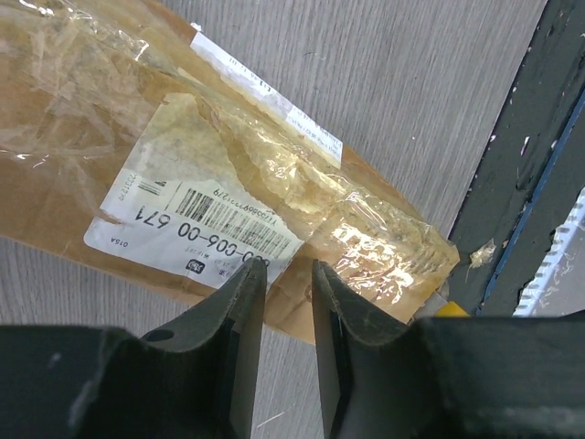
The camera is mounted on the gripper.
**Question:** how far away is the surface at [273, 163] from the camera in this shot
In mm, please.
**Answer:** 123 millimeters

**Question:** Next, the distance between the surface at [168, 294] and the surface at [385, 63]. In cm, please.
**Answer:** 15.8 centimeters

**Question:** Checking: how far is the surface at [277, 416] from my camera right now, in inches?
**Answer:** 11.4 inches

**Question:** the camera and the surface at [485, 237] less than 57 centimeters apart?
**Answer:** Yes

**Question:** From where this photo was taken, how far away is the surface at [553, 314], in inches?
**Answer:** 13.4 inches

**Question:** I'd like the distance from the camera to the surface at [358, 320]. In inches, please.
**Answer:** 3.2 inches

